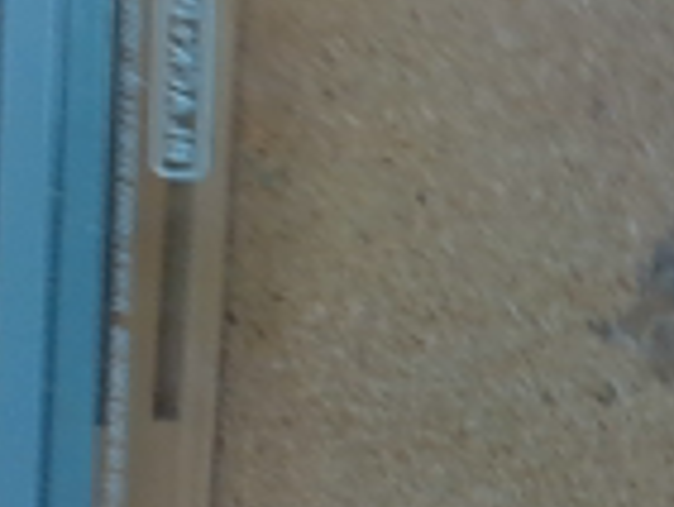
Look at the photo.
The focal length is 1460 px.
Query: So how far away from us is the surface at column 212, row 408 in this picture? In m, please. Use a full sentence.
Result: The camera is separated from the surface at column 212, row 408 by 0.343 m.
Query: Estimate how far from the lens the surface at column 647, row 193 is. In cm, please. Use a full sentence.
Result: The z-distance from the camera to the surface at column 647, row 193 is 29.1 cm.
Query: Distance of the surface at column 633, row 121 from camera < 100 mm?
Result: No.
